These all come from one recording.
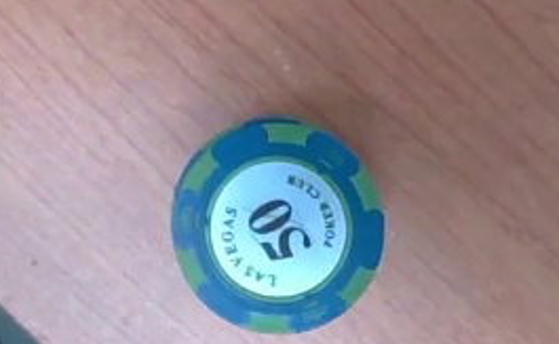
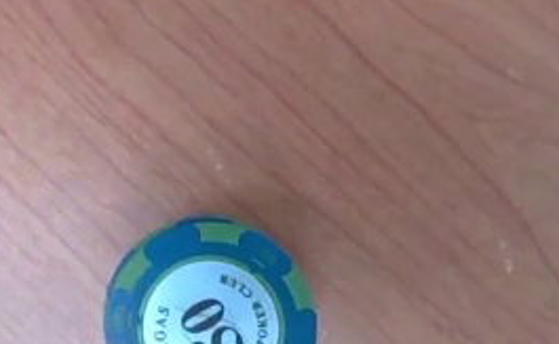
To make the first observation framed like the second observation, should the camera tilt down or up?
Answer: up
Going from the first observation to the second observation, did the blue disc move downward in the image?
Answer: yes
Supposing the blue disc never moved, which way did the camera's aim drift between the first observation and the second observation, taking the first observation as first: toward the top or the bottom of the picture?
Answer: the top
